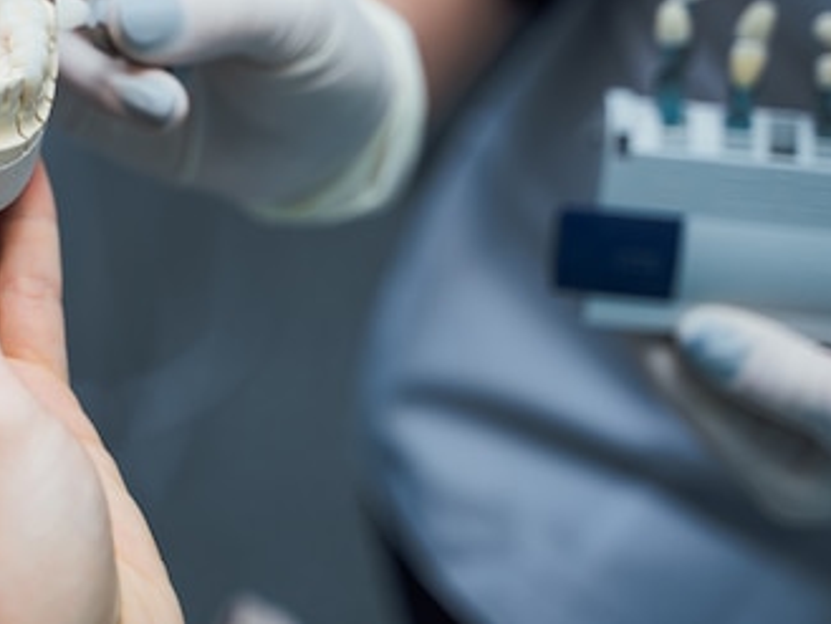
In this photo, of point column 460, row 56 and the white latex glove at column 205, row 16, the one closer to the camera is the white latex glove at column 205, row 16.
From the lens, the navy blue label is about 63.8 cm away.
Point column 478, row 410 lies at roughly 75.0 cm from the camera.
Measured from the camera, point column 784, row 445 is 66.8 cm away.
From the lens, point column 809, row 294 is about 63.5 cm away.
